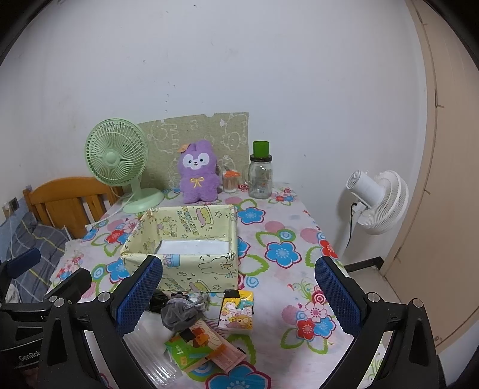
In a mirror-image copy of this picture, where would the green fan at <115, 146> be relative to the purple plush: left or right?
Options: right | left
right
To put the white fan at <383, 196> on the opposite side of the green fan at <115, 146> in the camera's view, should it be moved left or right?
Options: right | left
left
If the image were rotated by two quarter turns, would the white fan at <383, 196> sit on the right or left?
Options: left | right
left
